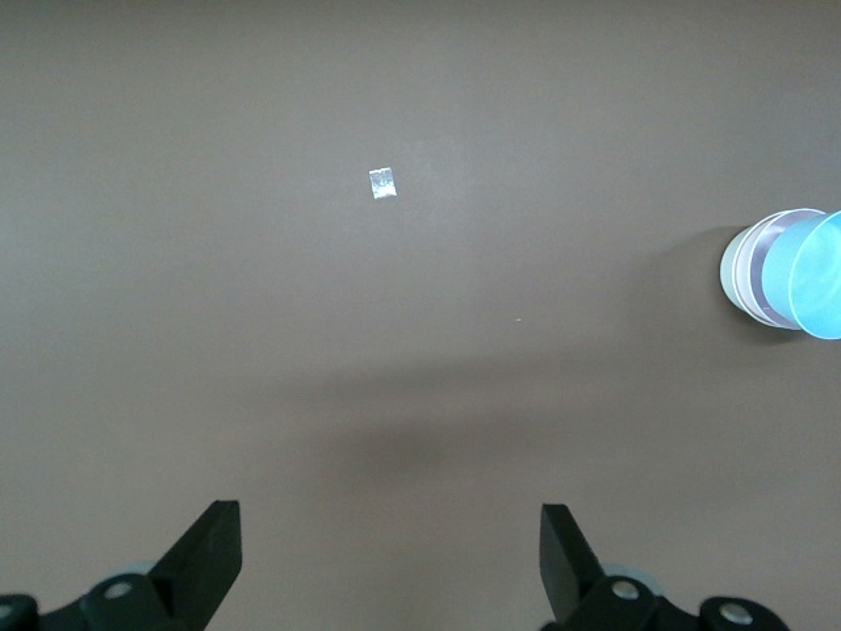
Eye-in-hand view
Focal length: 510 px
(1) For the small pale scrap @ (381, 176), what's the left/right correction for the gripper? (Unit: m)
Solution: 0.036 to the left
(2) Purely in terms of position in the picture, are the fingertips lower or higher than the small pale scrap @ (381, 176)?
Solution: Lower
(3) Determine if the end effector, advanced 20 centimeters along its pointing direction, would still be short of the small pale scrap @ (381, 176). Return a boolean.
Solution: True
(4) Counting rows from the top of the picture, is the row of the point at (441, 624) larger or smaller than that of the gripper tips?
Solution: Larger
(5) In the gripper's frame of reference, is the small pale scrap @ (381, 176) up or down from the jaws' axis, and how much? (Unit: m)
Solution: 0.182 up
